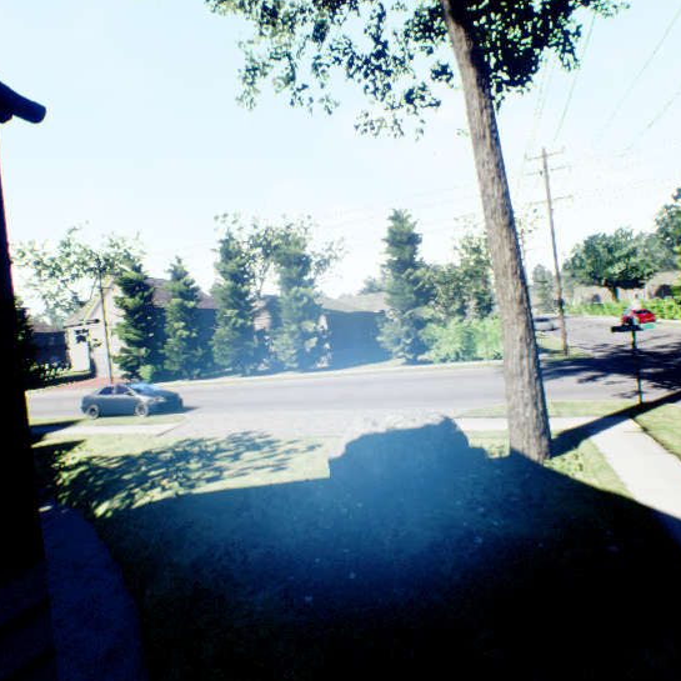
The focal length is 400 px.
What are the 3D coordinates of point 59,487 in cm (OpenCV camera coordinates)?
(-768, 402, 1088)

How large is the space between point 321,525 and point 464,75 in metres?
9.21

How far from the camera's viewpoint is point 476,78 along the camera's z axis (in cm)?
815

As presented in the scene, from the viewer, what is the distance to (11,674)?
127cm

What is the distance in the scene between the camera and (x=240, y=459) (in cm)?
1066

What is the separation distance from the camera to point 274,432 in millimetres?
13009

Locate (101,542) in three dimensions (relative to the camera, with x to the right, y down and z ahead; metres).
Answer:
(-4.83, 4.08, 8.11)

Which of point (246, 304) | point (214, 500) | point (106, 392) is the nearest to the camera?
point (214, 500)

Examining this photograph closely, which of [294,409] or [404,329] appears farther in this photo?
[404,329]

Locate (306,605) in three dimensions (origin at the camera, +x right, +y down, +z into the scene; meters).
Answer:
(-0.40, 3.06, 4.72)

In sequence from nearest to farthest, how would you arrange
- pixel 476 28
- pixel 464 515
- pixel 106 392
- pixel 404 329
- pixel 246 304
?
1. pixel 464 515
2. pixel 476 28
3. pixel 106 392
4. pixel 404 329
5. pixel 246 304

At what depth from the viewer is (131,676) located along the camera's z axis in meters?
5.06

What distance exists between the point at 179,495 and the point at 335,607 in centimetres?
509

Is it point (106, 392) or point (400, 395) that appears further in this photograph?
point (106, 392)

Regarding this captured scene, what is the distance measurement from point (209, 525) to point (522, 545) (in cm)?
510

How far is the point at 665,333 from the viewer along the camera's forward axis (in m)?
30.6

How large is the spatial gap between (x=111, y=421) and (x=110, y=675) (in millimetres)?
14793

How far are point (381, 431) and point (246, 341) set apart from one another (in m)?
26.3

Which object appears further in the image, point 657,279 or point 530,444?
point 657,279

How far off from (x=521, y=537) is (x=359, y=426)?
3.59 meters

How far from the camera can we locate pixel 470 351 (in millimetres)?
25552

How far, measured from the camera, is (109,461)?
38.7 feet

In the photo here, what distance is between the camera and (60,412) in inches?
921
